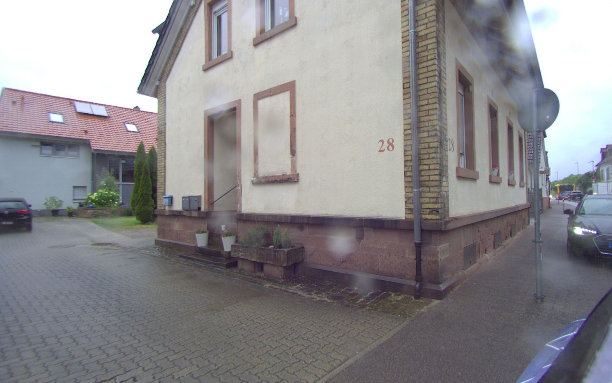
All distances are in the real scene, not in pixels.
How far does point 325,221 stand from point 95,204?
69.1 feet

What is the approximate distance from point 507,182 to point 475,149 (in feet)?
12.4

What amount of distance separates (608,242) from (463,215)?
11.4ft

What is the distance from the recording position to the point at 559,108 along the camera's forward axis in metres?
4.19

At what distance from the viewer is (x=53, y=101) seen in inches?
1075

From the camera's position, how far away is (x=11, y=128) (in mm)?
21933

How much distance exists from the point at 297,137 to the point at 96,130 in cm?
2618

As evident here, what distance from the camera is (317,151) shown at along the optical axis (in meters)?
6.24

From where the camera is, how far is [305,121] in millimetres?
6421

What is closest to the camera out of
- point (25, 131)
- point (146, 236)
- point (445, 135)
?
point (445, 135)

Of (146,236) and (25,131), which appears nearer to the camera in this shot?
(146,236)

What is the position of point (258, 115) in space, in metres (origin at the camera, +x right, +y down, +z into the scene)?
(-1.01, -1.63, 7.40)

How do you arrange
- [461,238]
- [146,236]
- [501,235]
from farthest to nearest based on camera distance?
[146,236]
[501,235]
[461,238]

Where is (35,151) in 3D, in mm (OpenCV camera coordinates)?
(-19483, -2570, 23106)

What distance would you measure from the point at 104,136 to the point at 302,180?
1012 inches

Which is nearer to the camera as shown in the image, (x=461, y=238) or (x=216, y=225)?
(x=461, y=238)

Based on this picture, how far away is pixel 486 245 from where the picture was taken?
6.92 meters

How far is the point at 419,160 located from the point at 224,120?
6.23 meters

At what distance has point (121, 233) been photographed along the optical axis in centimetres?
1404

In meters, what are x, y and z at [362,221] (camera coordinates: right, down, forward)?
(1.04, 0.55, 5.42)

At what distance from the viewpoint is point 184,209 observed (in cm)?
941

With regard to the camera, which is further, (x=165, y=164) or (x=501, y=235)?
(x=165, y=164)

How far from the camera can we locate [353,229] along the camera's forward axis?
222 inches
